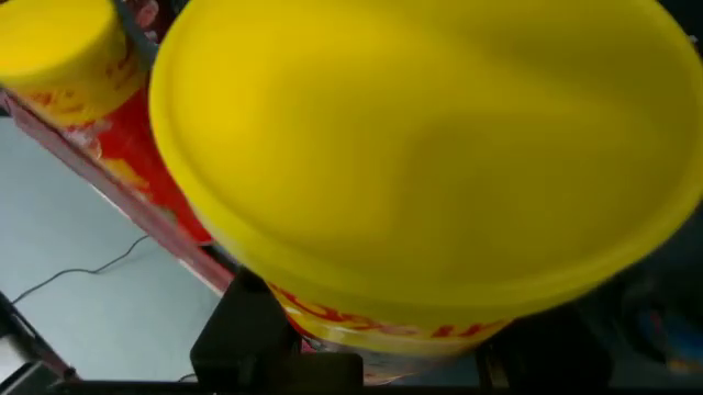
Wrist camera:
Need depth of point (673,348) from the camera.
It's about 24 centimeters away.
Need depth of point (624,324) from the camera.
It's about 27 centimeters away.
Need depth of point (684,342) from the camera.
It's about 23 centimeters away.
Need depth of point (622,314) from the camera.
It's about 28 centimeters away.
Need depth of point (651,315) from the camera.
It's about 25 centimeters away.
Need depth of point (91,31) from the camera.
It's about 16 centimeters away.
